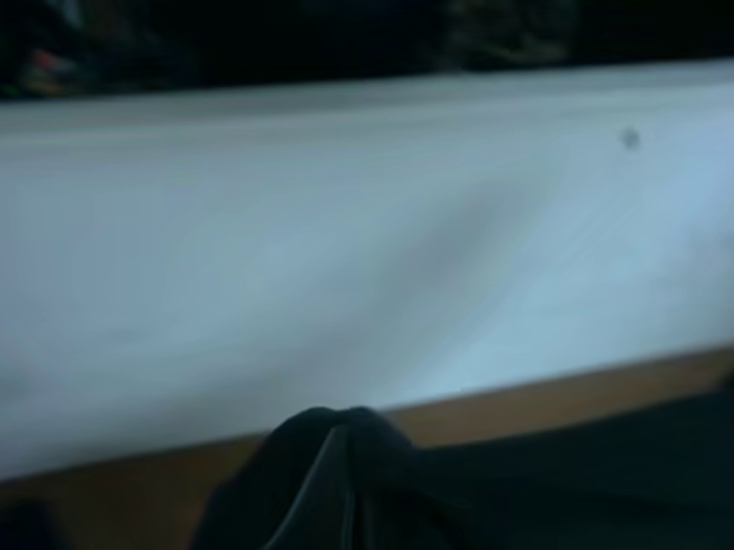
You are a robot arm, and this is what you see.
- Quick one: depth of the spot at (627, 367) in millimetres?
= 706
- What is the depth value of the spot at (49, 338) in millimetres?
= 472
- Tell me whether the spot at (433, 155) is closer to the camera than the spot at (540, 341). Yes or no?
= yes
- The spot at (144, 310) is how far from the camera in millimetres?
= 482
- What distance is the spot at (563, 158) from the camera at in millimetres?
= 508
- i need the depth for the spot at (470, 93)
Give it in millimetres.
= 459
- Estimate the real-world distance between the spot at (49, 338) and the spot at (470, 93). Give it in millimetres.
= 461
